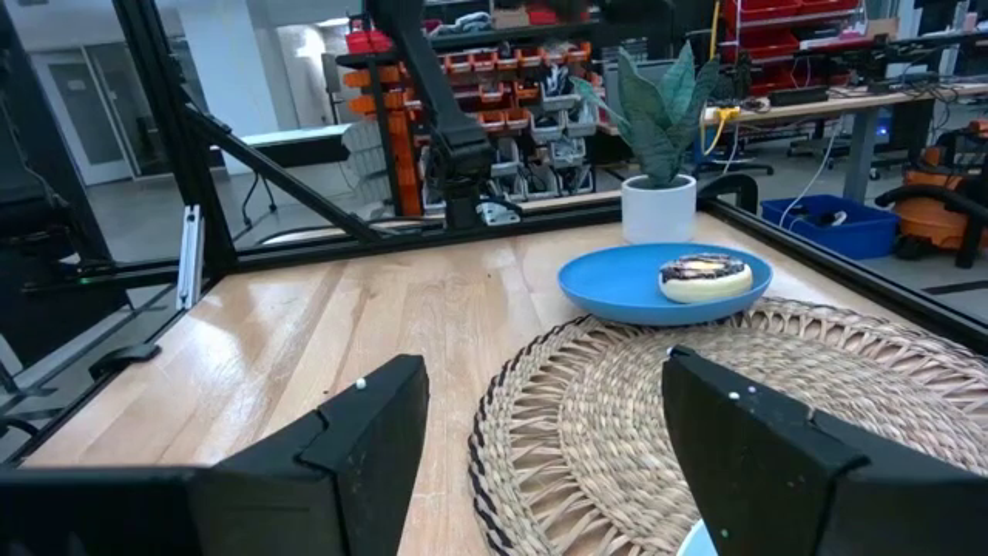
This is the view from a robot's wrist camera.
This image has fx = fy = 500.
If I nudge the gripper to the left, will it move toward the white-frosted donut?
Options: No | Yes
No
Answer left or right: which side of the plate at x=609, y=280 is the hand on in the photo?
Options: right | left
left
